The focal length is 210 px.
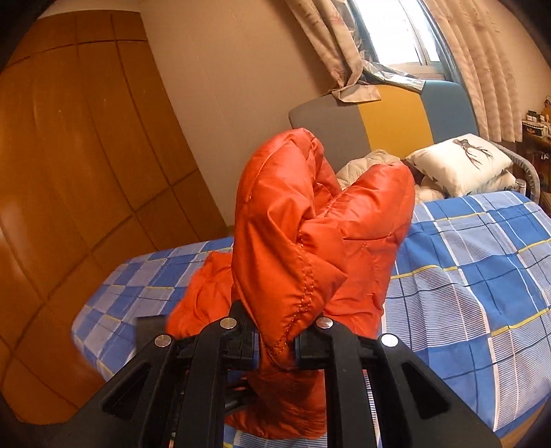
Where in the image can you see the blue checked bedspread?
(465, 276)

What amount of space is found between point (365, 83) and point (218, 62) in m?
1.01

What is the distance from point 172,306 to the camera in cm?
45.9

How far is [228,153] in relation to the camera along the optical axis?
1.54 m

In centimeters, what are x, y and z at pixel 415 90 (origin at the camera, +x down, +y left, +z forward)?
(-74.8, -74.3, 75.8)

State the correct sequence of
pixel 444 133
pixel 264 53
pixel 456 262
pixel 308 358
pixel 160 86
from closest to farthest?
pixel 308 358, pixel 456 262, pixel 444 133, pixel 264 53, pixel 160 86

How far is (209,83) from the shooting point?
1226 mm

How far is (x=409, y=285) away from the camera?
302 millimetres

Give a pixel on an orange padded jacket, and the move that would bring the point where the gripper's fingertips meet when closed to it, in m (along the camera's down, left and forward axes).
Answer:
(303,241), offset (-0.032, -0.011, -0.038)

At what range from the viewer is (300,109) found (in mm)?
1010

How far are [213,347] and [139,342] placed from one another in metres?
0.10

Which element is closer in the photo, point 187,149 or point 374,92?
point 374,92

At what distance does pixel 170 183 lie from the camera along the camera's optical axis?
1.36 m

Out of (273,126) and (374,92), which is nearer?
(374,92)

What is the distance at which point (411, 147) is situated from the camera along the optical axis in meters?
0.87

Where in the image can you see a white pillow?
(461, 162)

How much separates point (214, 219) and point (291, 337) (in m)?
1.80

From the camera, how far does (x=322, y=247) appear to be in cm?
9.1

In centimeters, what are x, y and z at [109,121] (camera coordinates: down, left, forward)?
(-67.1, 101.2, 86.5)

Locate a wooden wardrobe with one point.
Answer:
[69, 172]

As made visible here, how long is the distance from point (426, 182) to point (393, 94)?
516 millimetres
